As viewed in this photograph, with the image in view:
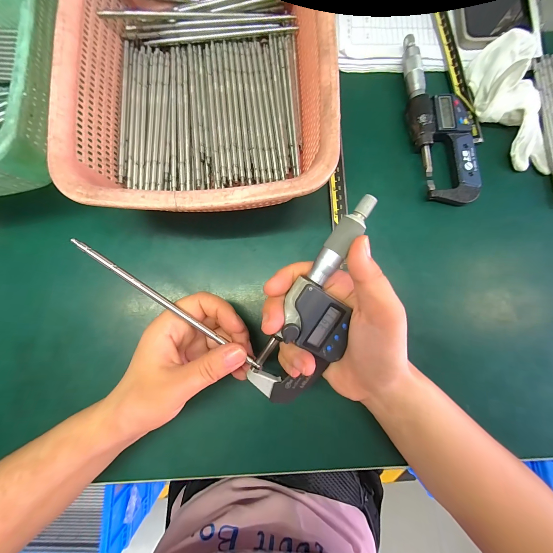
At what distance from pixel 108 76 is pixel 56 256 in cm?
18.6

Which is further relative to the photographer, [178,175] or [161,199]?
[178,175]

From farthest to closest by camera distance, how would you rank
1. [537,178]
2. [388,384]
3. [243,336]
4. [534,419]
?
[537,178] > [534,419] > [243,336] > [388,384]

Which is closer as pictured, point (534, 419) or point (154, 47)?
point (534, 419)

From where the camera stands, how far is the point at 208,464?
22.5cm

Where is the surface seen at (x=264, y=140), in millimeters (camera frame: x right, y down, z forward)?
(-12, -133, 245)

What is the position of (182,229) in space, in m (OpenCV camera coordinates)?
(-0.094, -0.048, 0.251)

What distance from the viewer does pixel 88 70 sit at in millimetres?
220

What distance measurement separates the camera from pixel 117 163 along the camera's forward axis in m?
0.244

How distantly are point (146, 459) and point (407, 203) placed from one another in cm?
34.6

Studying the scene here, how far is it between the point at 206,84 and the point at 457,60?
267mm

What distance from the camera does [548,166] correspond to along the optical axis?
25.1 cm

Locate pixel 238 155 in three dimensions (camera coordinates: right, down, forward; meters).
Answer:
(-0.037, -0.119, 0.245)

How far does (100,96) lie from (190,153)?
3.56 inches

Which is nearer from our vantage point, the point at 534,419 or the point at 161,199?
the point at 161,199

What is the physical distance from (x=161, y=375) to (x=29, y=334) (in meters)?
0.179

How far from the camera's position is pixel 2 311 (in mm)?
248

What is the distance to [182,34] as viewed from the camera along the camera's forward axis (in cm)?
26.2

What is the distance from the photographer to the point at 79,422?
0.563ft

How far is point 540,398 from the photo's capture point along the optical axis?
0.223 m

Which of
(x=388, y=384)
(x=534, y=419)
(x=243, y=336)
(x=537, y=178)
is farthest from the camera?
(x=537, y=178)

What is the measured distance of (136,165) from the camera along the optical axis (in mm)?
244

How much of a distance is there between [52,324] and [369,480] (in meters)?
0.465
